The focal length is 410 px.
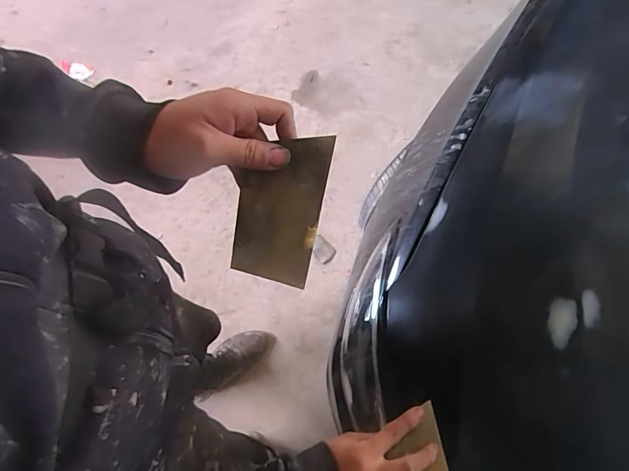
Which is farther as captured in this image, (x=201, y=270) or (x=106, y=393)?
(x=201, y=270)

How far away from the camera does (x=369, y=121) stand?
190.6cm

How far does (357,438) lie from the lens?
0.50m

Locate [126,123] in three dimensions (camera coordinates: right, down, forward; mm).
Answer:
(-144, -86, 327)

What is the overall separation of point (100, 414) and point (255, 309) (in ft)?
4.02

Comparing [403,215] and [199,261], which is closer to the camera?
[403,215]

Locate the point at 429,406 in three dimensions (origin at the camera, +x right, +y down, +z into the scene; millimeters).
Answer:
(143, 213, 506)

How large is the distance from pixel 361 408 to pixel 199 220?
118.2 centimetres

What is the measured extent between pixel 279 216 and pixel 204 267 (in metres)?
1.29

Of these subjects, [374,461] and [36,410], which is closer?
[36,410]

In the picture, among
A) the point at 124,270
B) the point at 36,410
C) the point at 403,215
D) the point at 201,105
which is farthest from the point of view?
the point at 403,215

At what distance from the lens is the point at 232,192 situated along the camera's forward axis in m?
1.76

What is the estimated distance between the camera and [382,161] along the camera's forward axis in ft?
5.90

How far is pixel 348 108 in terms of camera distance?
2.01 meters

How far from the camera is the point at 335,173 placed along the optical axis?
1.77 metres

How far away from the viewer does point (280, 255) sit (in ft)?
1.27

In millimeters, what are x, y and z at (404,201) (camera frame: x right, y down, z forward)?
(178, -67, 802)

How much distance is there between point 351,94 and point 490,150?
1.47 m

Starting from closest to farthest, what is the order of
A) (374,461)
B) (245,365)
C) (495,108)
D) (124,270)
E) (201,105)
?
(201,105)
(124,270)
(374,461)
(495,108)
(245,365)

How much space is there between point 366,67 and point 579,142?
1710mm

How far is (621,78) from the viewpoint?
0.61m

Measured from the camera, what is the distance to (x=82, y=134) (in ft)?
1.08
